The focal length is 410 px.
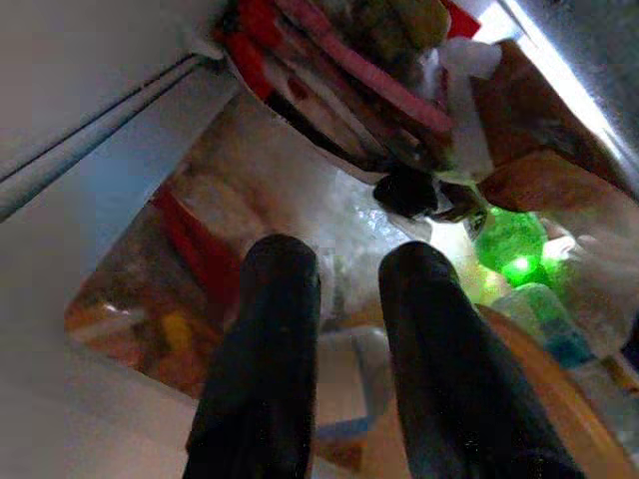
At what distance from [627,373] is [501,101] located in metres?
0.322

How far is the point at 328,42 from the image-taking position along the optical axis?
0.260m

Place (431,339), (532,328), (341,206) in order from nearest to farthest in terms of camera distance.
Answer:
(431,339) → (532,328) → (341,206)

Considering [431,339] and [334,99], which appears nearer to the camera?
[431,339]

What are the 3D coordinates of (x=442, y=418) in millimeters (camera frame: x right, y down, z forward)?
(18, 26, 58)

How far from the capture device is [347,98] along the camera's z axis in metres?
0.280

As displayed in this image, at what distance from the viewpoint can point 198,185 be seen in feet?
1.127

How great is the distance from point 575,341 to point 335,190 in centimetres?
24.2

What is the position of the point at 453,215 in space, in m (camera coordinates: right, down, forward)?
(0.127, -0.022, 0.385)

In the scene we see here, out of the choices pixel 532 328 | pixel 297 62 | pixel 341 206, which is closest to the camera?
pixel 297 62

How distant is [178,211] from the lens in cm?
33.6

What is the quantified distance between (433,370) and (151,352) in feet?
0.926

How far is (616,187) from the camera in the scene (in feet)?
0.955

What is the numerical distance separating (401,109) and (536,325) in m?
0.201

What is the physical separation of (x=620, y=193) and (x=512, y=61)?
134 millimetres

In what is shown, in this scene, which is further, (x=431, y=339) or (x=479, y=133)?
(x=479, y=133)

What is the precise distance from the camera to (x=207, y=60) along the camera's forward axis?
0.969 ft

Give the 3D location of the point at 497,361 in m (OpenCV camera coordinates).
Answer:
(0.027, 0.019, 0.061)

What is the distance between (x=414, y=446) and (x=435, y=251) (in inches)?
1.74

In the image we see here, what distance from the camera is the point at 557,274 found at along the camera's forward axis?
1.250 ft

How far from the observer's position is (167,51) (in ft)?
0.769

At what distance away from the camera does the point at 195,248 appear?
1.125 ft

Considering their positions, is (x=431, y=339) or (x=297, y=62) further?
(x=297, y=62)
